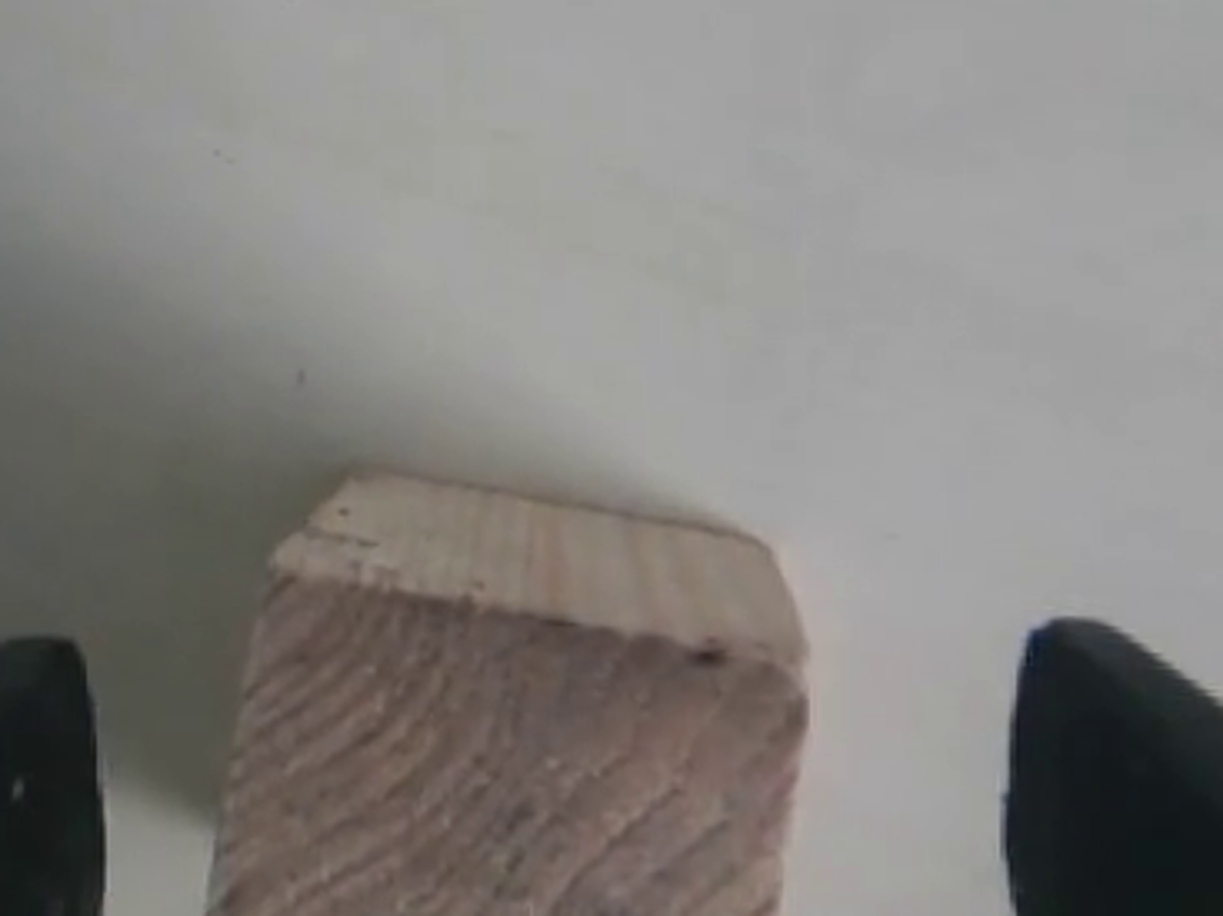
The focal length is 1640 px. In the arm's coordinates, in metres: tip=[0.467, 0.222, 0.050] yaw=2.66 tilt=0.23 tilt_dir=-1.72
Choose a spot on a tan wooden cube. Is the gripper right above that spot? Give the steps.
Tan wooden cube: at (491, 901)
Where the gripper would land: (570, 633)
Gap right in the picture ≈ -0.006 m
Gap up in the picture ≈ -0.025 m
Picture right, in the arm's axes = (cos(yaw), sin(yaw)) = (cos(2.66), sin(2.66)) = (-0.886, 0.463)
Picture up, in the arm's axes = (-sin(yaw), cos(yaw)) = (-0.463, -0.886)
Move = gap right × picture right + gap up × picture up = -0.006 × (-0.886, 0.463) + (-0.025) × (-0.463, -0.886) = (0.017, 0.019) m
New position = tip + move = (0.467, 0.222) + (0.017, 0.019) = (0.484, 0.241) m
Distance to move = √(0.017² + 0.019²) = 0.025 m
Lined up (within 0.02 m)? 0.025 ≥ 0.02, so no
